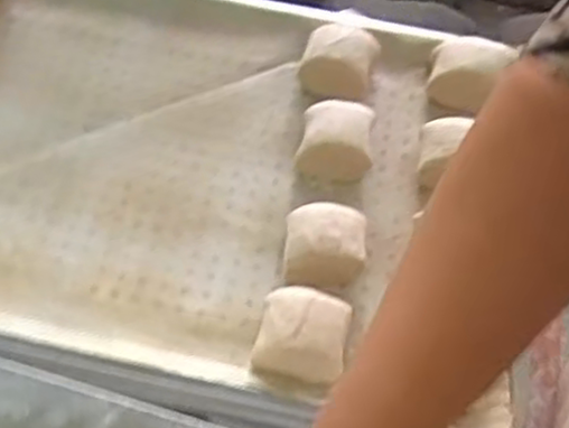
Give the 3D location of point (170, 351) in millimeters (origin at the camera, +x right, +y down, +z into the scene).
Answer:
(-84, 102, 588)

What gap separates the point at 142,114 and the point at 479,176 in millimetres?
408

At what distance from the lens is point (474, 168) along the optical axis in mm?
362

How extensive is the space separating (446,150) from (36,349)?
1.183 ft

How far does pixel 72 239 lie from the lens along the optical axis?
0.634 meters

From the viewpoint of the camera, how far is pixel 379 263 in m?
0.658

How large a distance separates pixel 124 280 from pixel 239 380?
123mm

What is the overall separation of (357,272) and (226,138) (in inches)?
6.72

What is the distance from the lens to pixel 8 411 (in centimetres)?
48.0

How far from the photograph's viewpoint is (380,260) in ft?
2.165

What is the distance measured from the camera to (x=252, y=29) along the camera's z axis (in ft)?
2.523

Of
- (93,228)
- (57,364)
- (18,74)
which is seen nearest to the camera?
(57,364)

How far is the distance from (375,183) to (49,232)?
275 millimetres

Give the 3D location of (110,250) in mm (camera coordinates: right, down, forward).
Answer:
(-139, 29, 633)

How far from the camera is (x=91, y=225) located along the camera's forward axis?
64.1 cm

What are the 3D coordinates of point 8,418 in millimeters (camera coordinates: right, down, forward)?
(-171, 127, 477)

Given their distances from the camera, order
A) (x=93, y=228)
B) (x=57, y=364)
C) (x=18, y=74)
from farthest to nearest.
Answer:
(x=18, y=74), (x=93, y=228), (x=57, y=364)

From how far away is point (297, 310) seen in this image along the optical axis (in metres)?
0.581

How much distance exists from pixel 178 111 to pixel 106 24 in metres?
0.123

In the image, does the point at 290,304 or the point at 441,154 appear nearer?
the point at 290,304

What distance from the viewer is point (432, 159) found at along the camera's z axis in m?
0.678

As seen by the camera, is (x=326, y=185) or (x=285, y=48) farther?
(x=285, y=48)

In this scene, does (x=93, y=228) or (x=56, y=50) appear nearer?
(x=93, y=228)
